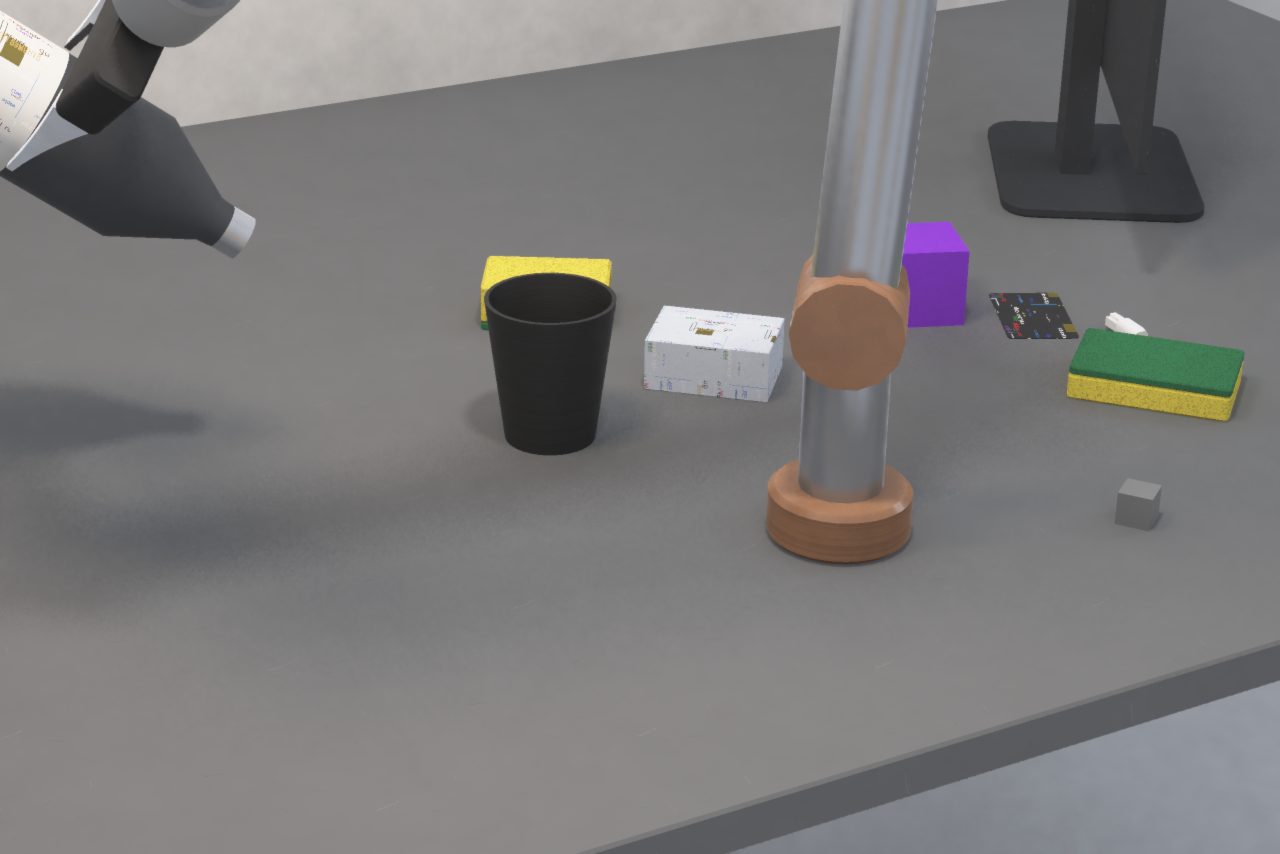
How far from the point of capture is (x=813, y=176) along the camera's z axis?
7.323ft

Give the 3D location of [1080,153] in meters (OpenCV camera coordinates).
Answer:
(0.378, -0.235, 2.211)

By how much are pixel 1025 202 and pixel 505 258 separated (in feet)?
1.551

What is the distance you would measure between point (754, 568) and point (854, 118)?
0.958 ft

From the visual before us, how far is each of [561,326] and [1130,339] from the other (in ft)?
1.464

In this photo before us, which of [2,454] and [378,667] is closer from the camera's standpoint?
[378,667]

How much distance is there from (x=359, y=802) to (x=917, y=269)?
2.400ft

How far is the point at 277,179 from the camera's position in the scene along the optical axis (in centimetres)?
220.3

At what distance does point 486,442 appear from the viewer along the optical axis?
1757 mm

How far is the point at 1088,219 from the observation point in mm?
2151

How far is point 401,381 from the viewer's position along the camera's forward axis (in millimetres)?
1842

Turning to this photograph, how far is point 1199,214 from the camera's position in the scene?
215.2cm

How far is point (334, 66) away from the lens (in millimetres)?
2369

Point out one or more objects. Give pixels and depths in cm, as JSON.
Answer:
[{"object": "sponge", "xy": [1156, 374], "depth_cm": 181.5}, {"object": "box", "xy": [714, 353], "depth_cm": 181.3}]

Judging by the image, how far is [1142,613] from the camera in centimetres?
156.3

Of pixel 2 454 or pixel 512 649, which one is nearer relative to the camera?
pixel 512 649

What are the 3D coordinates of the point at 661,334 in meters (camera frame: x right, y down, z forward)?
(0.015, -0.066, 1.828)

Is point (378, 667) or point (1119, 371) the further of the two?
point (1119, 371)
